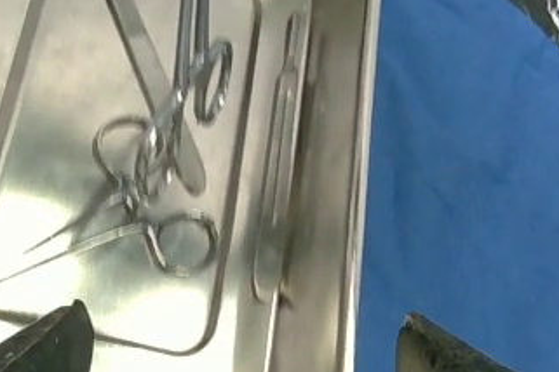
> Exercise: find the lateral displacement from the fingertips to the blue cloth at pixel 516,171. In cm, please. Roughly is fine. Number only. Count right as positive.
+14
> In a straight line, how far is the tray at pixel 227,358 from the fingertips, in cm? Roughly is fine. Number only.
11
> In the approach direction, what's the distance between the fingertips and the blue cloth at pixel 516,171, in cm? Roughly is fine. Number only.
18
